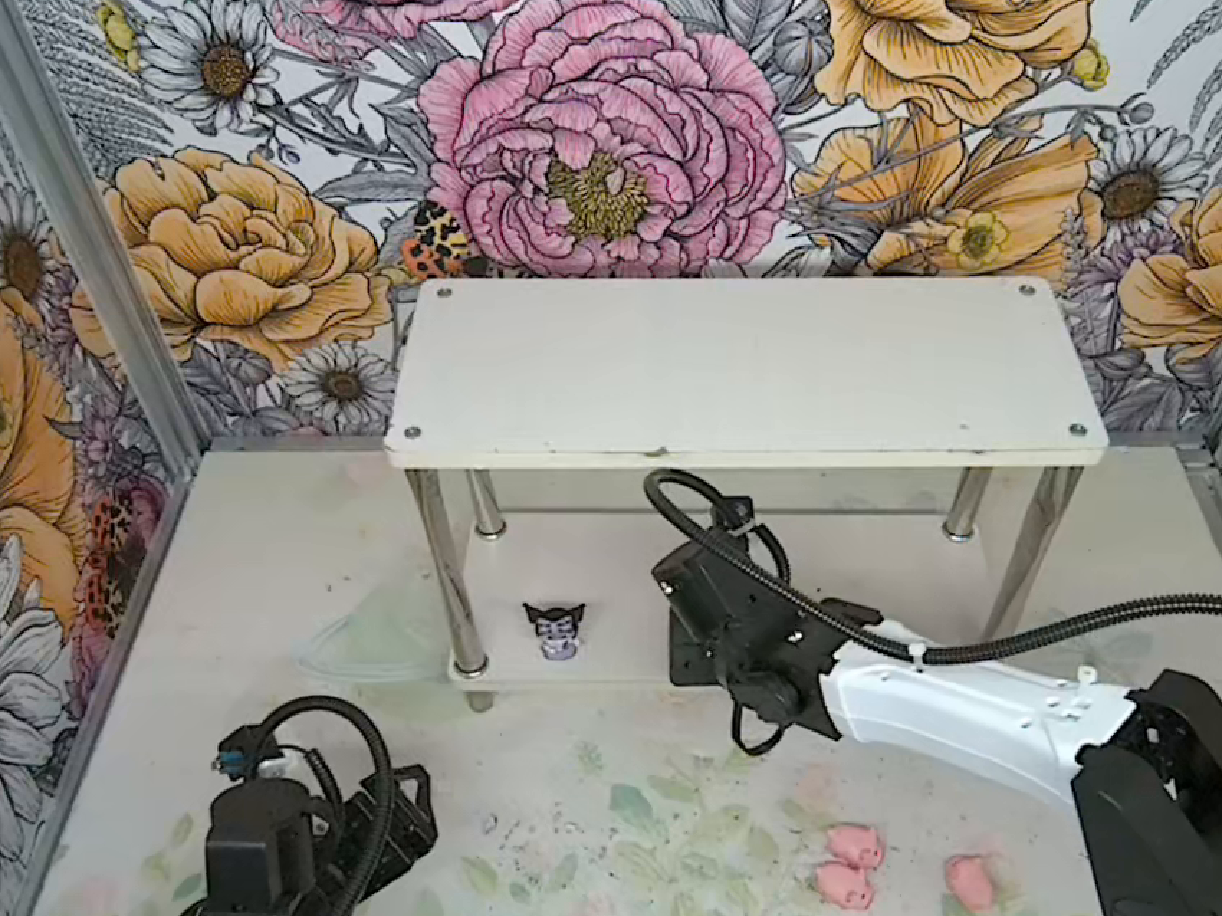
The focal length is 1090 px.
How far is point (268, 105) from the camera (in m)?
0.96
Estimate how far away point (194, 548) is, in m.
1.13
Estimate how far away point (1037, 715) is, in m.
0.56
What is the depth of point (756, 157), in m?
1.01
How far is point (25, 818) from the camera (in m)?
0.95
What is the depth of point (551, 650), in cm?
95.5
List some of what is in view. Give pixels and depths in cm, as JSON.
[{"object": "purple black-eared figure toy", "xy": [558, 630], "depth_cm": 92.7}, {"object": "white two-tier shelf", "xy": [486, 381], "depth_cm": 79.6}]
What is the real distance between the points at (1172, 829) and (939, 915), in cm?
42.4
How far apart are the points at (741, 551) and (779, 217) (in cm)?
46.0
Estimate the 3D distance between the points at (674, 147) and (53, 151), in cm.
54.3
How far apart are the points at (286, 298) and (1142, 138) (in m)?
0.84
